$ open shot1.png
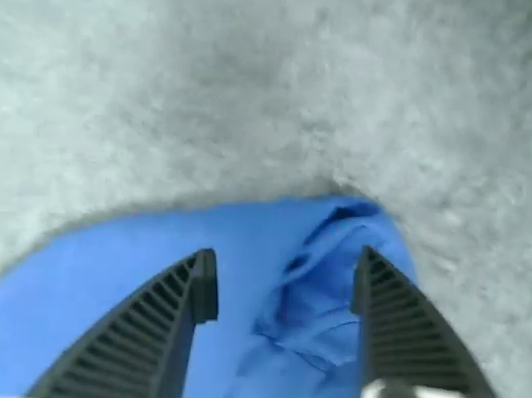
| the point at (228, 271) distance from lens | 241mm |
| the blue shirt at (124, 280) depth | 260mm |
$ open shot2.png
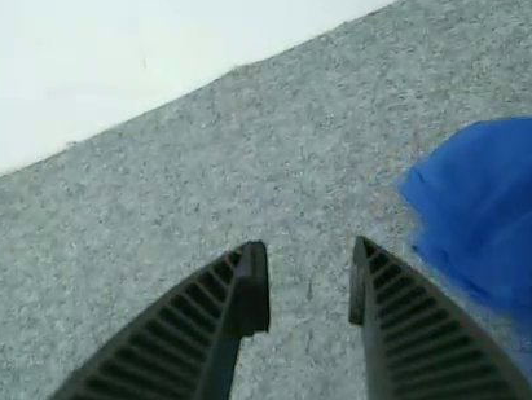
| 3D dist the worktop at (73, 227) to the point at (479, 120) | 357mm |
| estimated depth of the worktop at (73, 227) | 535mm |
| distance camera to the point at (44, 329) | 497mm |
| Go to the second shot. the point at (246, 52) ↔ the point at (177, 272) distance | 204mm |
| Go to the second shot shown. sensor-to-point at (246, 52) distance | 523mm |
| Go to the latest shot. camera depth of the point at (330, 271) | 415mm |
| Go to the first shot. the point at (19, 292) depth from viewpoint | 273mm |
